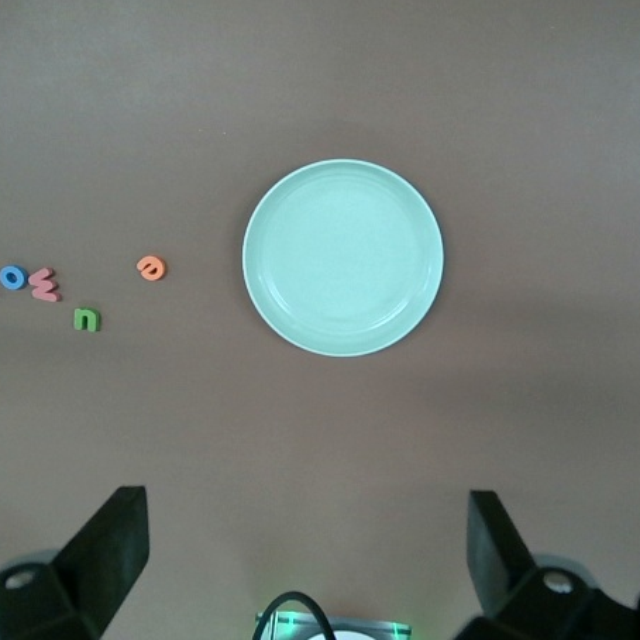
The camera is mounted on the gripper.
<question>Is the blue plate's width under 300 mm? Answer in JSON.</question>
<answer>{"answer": true}</answer>
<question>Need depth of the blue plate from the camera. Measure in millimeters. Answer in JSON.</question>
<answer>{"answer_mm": 556}</answer>
